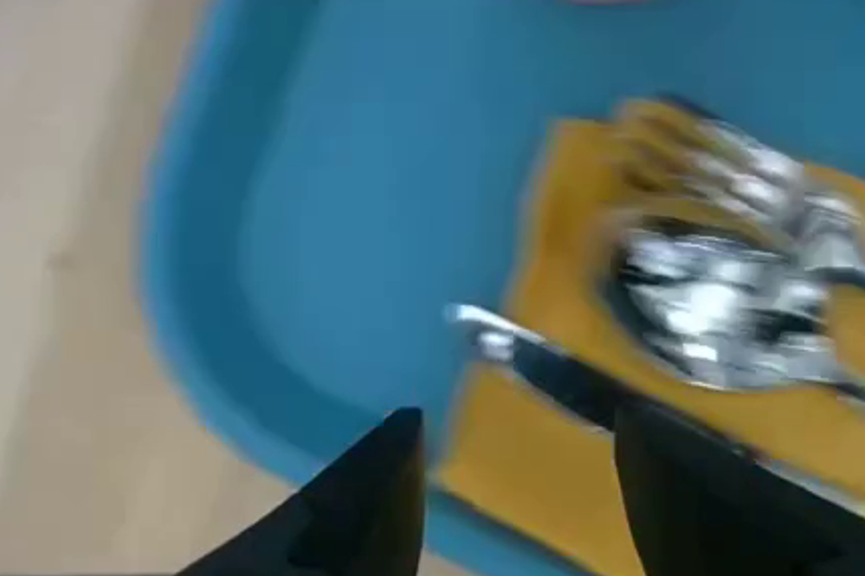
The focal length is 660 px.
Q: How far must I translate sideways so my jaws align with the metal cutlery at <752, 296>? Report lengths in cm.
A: right 6.3
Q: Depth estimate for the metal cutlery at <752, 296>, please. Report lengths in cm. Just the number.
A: 16.0
